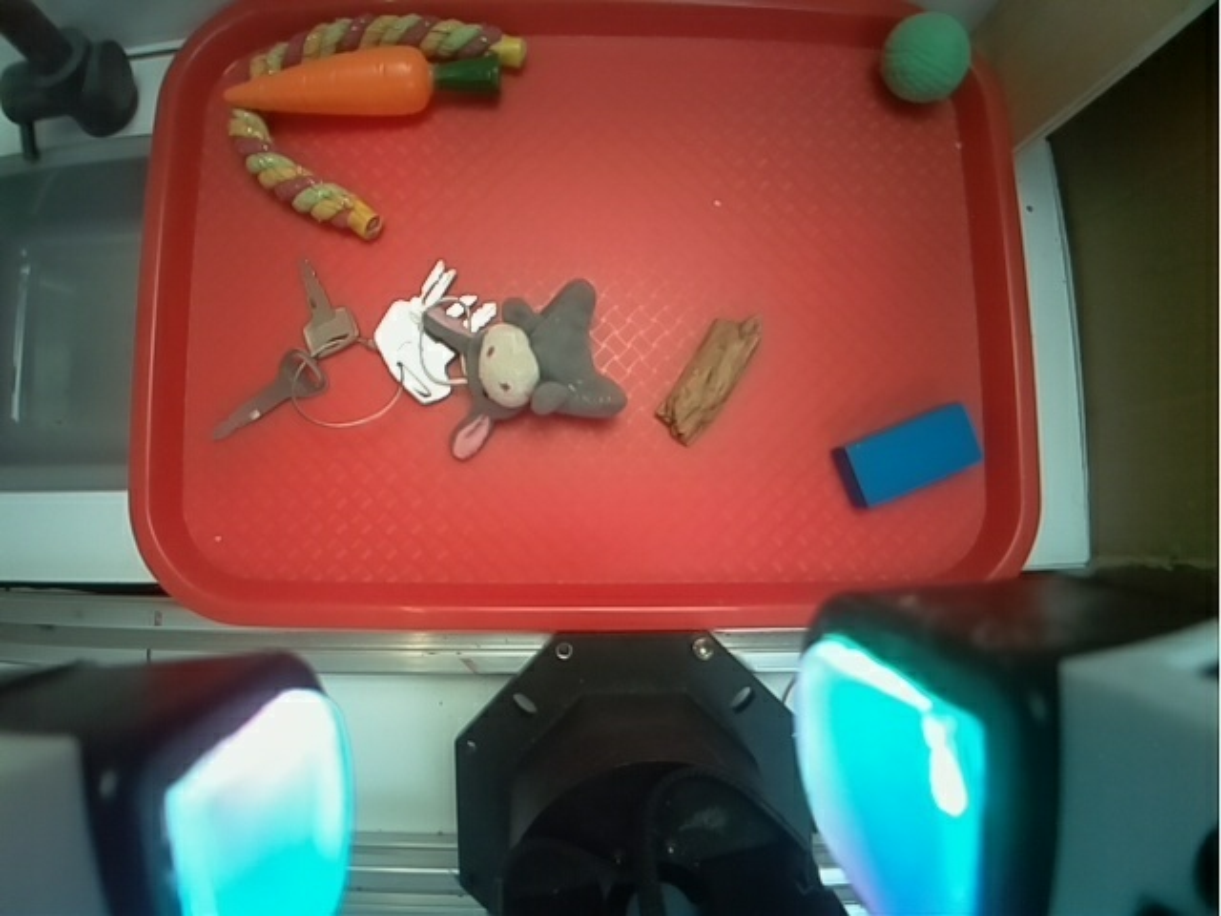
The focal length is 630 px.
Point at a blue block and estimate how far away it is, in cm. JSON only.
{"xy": [907, 457], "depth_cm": 28.1}
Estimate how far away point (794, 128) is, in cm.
30.0
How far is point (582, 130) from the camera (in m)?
0.30
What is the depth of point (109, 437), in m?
0.29
